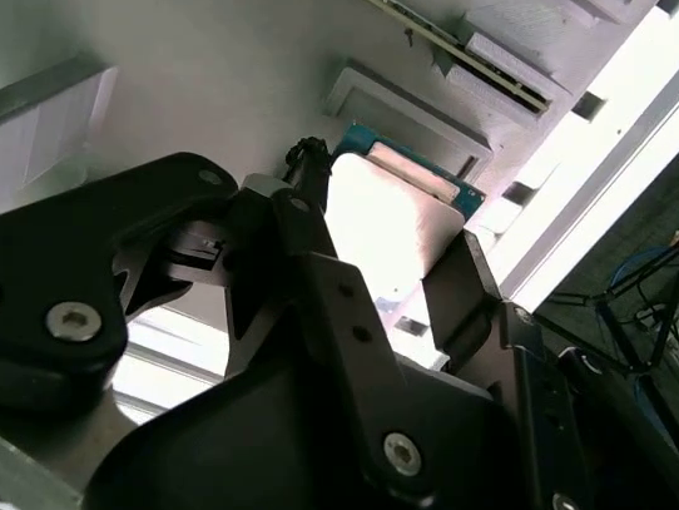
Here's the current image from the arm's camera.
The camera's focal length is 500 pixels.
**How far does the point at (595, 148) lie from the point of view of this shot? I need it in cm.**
Approximately 18.1 cm.

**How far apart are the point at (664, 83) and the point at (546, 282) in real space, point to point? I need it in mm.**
Approximately 89 mm.

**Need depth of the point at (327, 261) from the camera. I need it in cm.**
Approximately 9.5 cm.

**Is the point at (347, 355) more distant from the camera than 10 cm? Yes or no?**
No.

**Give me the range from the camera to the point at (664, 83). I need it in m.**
Approximately 0.166 m.

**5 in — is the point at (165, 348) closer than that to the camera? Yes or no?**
No.

